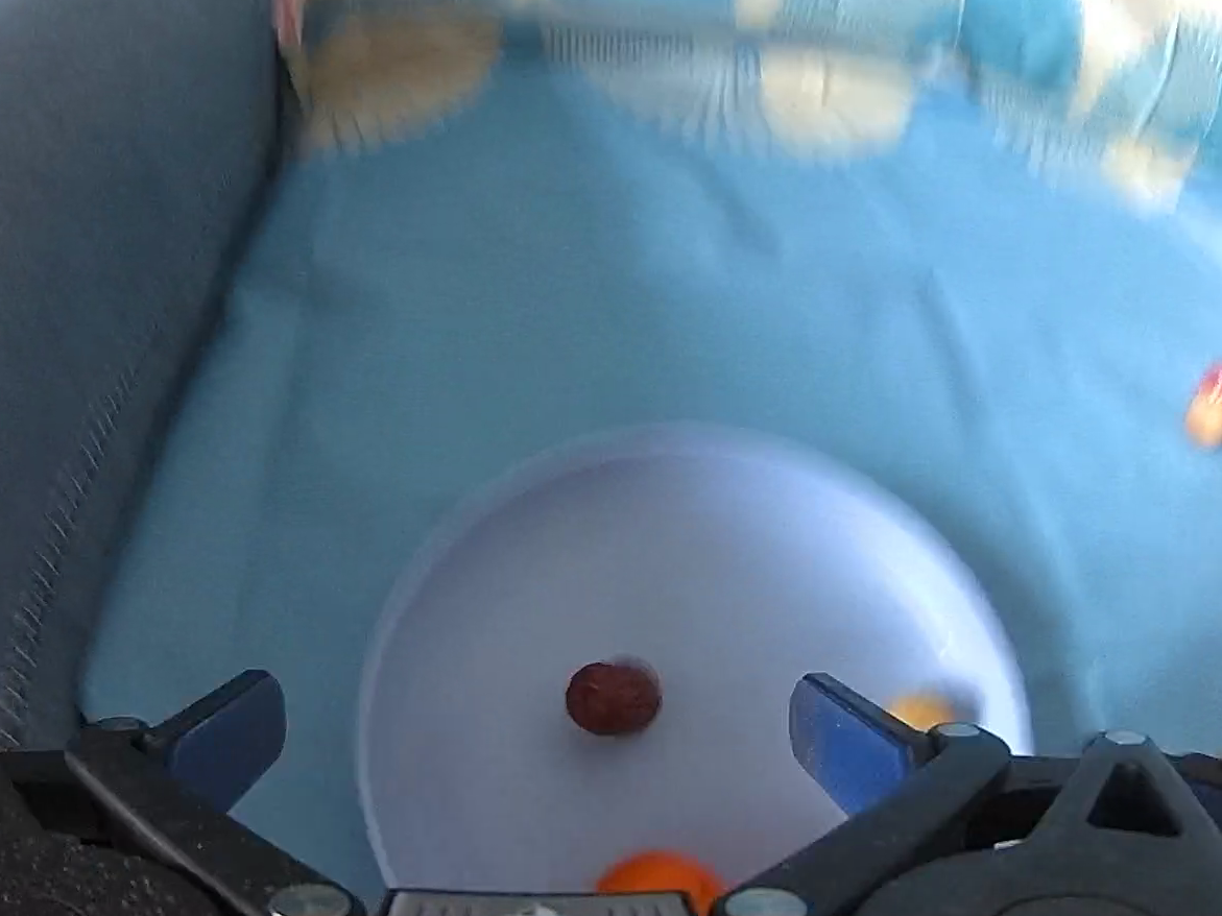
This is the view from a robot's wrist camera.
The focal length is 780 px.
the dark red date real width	1.1 inches
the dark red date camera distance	8.2 inches
